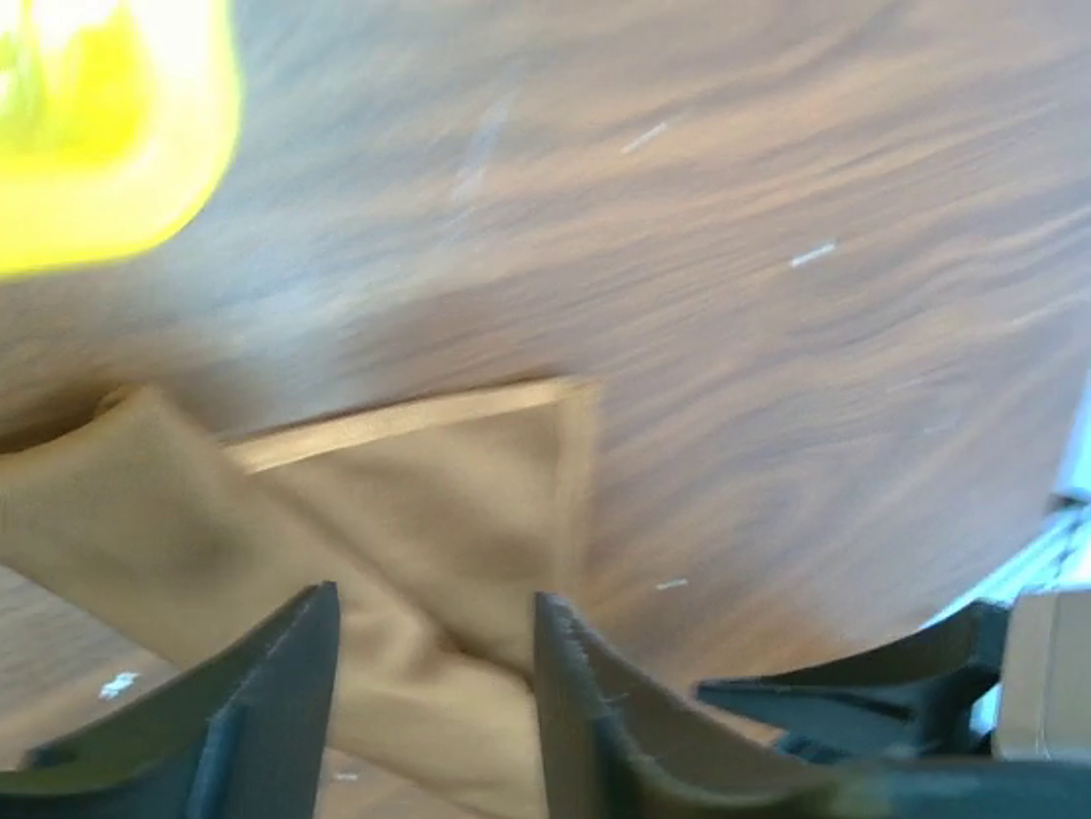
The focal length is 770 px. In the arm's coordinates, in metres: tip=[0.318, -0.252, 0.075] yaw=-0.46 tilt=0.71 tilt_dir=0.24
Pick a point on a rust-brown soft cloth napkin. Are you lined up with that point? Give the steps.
Rust-brown soft cloth napkin: pixel (438, 505)
Going straight down, the gripper lands at: (299, 483)
Offset right in the image ≈ 0.042 m
Offset up in the image ≈ -0.017 m
Image right, in the arm's axes = (cos(yaw), sin(yaw)) = (cos(-0.46), sin(-0.46)) = (0.896, -0.444)
Image up, in the arm's axes = (-sin(yaw), cos(yaw)) = (0.444, 0.896)
Move = offset right * image right + offset up * image up = 0.042 * (0.896, -0.444) + (-0.017) * (0.444, 0.896) = (0.030, -0.034) m
Target = tip + move = (0.318, -0.252) + (0.030, -0.034) = (0.348, -0.286) m
Length of the move = sqrt(0.030^2 + (-0.034)^2) = 0.045 m
Lined up (within 0.02 m)? 0.045 >= 0.02, so no
